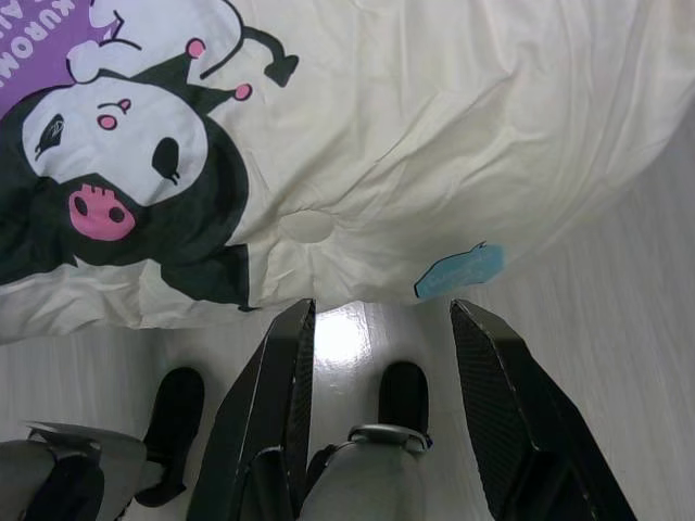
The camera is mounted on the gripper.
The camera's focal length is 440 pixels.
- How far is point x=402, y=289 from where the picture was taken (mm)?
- 352 millimeters
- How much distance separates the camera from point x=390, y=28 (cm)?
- 24.3 centimeters
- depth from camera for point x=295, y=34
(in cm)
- 24.6 centimeters
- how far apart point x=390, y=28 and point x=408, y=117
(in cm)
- 4.9 centimeters
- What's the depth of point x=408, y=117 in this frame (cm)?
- 24.8 centimeters
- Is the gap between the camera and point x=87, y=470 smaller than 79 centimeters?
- yes
